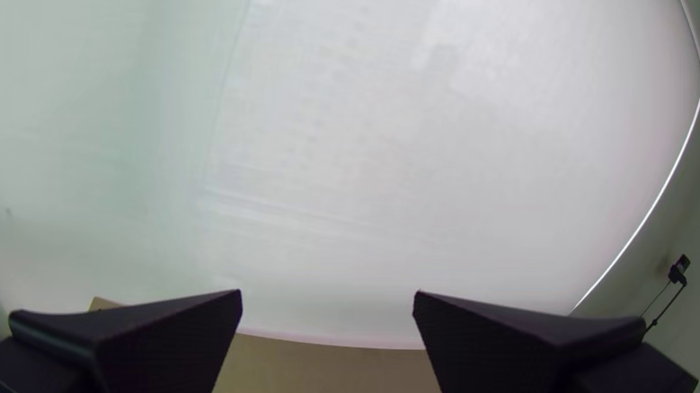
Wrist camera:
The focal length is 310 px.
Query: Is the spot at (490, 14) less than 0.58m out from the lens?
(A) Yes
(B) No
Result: A
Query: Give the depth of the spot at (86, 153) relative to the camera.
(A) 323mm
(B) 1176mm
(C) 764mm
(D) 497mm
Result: A
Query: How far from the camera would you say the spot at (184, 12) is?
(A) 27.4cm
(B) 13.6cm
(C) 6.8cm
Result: A
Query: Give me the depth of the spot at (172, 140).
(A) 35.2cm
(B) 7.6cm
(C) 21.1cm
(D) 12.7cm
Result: A
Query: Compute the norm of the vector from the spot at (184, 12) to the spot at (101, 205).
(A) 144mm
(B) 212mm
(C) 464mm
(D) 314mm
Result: D
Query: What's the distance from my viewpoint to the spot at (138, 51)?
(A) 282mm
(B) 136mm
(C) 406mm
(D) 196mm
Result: A
